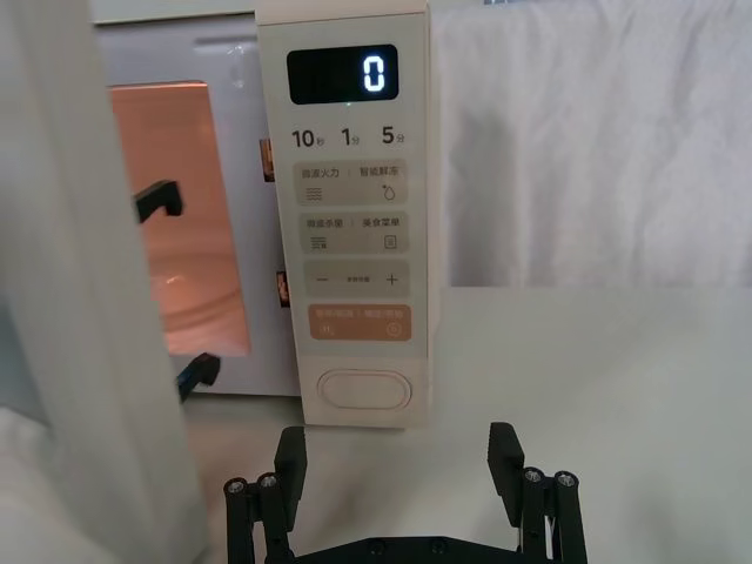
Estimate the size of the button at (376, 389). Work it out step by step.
Actual size: about 5.7 cm
Edges: (317, 388), (410, 391)
Size in pixels = sqrt((410 - 317)^2 + (391 - 388)^2) = 93 px
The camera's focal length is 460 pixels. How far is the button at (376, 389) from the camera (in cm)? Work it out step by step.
Distance from the camera = focal length * actual size / size in pixels = 460 * 5.7 / 93 = 28.2 cm
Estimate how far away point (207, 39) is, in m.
0.22
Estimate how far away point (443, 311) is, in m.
0.47
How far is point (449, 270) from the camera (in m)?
0.63
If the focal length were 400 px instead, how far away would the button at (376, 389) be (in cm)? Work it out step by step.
Distance from the camera = focal length * actual size / size in pixels = 400 * 5.7 / 93 = 24.5 cm
